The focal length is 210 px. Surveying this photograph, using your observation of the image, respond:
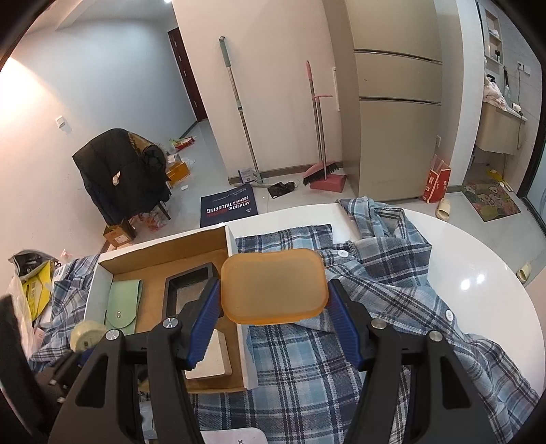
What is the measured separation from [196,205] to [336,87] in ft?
4.595

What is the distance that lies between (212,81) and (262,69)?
0.343m

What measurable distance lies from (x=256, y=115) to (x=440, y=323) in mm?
1499

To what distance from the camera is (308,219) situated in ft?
0.985

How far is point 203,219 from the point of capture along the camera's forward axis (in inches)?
59.10

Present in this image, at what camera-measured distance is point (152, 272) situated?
10.53 inches

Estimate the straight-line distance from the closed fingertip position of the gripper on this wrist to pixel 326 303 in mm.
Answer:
37

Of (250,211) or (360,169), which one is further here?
(250,211)

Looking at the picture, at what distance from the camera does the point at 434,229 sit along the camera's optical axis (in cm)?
23.8

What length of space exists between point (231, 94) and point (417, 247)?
1445 millimetres

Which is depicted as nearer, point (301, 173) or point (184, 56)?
point (301, 173)

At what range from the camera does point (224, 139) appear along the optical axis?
1.450 metres

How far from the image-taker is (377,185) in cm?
116.4

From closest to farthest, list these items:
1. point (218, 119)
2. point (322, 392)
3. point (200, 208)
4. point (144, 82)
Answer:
1. point (322, 392)
2. point (218, 119)
3. point (200, 208)
4. point (144, 82)

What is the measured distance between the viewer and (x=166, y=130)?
2686mm

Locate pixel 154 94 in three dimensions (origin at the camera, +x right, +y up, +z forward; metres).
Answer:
(-1.758, 1.989, 2.299)

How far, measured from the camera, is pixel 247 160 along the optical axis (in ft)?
5.217

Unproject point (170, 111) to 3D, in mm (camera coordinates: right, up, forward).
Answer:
(-1668, 1904, 2753)

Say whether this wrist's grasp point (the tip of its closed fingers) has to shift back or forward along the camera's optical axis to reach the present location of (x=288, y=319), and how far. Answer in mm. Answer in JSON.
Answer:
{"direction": "back", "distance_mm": 26}

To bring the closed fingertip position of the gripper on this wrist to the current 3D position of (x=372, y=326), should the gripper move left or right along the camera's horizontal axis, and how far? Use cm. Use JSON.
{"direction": "right", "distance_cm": 3.9}

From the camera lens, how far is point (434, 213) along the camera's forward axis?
111.2 centimetres

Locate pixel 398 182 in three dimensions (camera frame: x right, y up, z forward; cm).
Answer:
(79.3, 28.8, 112.9)

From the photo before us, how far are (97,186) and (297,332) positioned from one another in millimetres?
1516

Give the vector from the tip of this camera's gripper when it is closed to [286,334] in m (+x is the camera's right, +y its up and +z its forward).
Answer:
(0.013, -0.071, 0.065)

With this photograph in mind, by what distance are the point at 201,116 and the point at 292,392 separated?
4477 millimetres

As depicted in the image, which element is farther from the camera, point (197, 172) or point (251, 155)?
point (197, 172)

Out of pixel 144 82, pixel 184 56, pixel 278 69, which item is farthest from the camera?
pixel 184 56
